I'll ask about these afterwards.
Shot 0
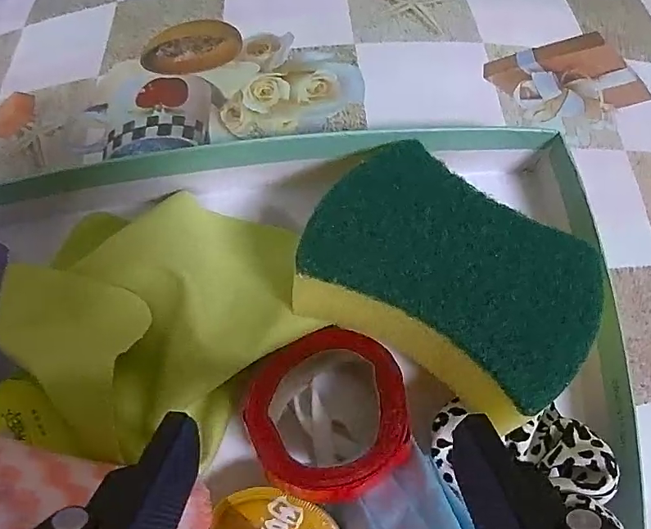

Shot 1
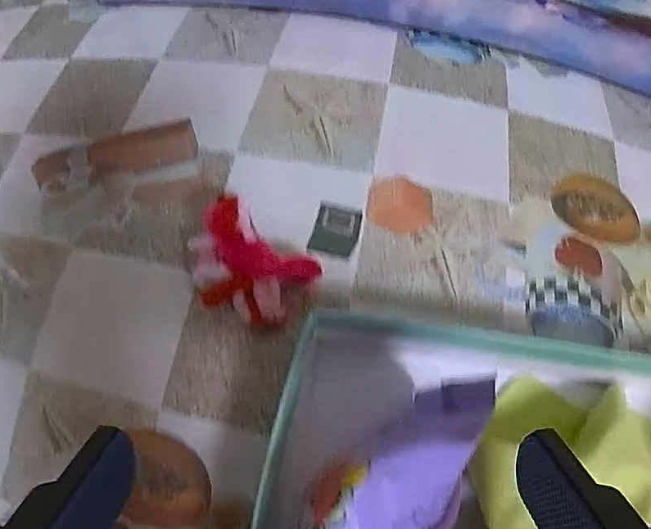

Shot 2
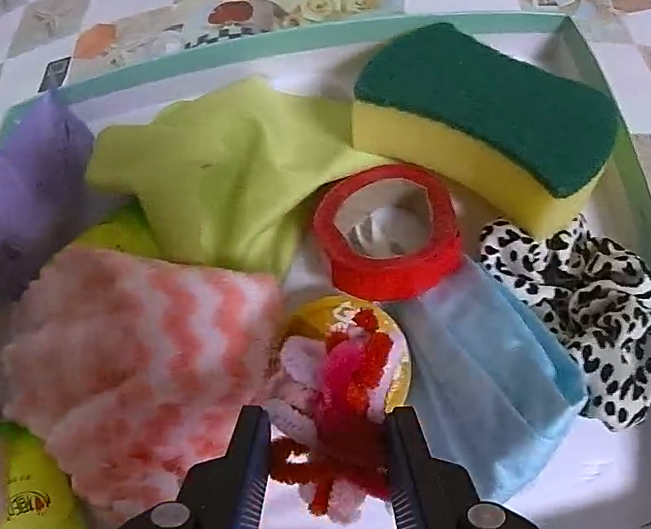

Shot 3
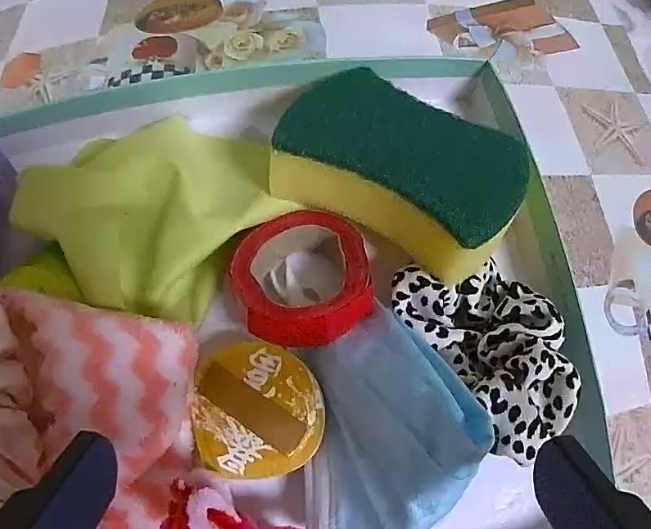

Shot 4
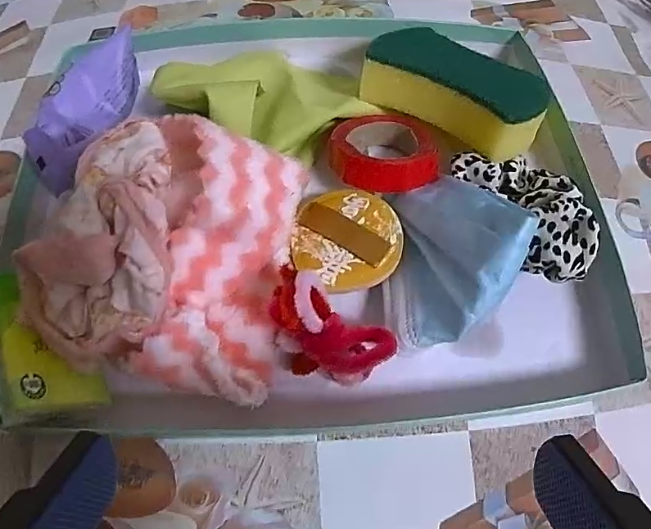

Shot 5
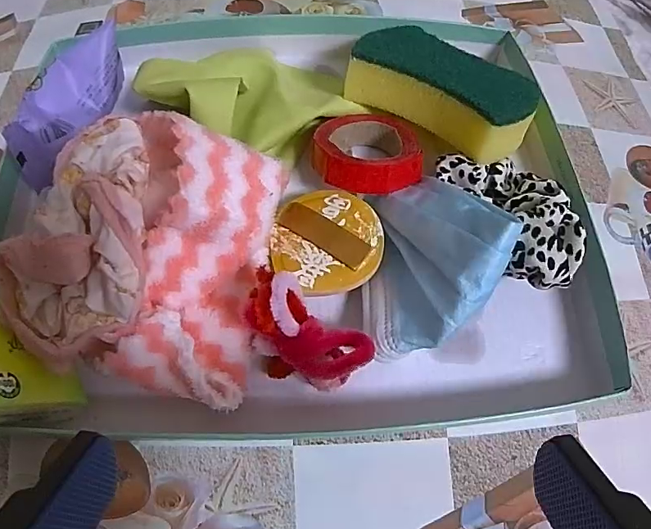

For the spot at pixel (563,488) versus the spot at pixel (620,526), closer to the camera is the spot at pixel (620,526).
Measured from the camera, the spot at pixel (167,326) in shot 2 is 13.6 cm away.
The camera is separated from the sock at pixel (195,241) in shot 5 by 19.1 cm.
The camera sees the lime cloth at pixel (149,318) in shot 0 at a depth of 15.9 cm.
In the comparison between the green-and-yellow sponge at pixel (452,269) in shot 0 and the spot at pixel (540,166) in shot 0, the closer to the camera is the green-and-yellow sponge at pixel (452,269) in shot 0.
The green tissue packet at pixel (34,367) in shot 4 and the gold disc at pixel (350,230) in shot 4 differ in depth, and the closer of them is the green tissue packet.
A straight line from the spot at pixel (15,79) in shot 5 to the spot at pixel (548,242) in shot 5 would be 34.3 cm long.
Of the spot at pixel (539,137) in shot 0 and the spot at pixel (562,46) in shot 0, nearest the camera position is the spot at pixel (539,137) in shot 0.
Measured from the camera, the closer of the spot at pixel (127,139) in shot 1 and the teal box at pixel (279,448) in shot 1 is the teal box at pixel (279,448) in shot 1.
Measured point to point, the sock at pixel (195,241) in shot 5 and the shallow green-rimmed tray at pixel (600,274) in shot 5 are 18.3 cm apart.
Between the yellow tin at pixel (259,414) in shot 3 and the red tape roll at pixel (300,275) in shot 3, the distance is 6.2 cm.
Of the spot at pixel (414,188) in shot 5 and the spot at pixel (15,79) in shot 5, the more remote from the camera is the spot at pixel (15,79) in shot 5.
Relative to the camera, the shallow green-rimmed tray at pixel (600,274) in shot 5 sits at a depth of 21.3 cm.
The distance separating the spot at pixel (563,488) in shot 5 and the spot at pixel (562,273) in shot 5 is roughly 11.8 cm.
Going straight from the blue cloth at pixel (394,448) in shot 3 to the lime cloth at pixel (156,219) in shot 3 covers 12.2 cm.
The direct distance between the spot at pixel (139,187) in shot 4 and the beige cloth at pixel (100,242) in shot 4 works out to 2.6 cm.
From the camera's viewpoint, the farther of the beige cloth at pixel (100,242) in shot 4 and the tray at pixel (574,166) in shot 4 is the tray.
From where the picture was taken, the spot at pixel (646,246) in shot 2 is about 17.0 cm away.
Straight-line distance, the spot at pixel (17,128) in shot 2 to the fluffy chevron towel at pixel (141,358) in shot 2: 12.3 cm.
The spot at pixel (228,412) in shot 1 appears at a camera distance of 18.9 cm.
